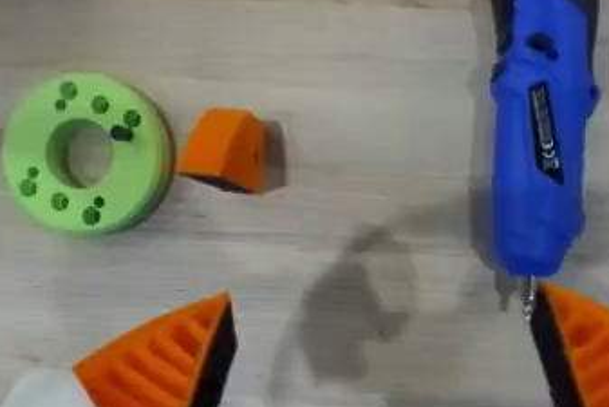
Input: need distance the blue screwdriver seen at column 544, row 89 to the green disc seen at column 82, row 100
I need it in mm.
Output: 244 mm.
Input: I'm wondering whether the green disc seen at column 82, row 100 is less wide than 130 mm.
Output: Yes.
Input: What's the distance to the blue screwdriver seen at column 544, row 89 from the camera position in mm?
Output: 326 mm.
Input: Give me the range from the camera to the green disc seen at column 82, row 100. I need it in mm.
Output: 358 mm.
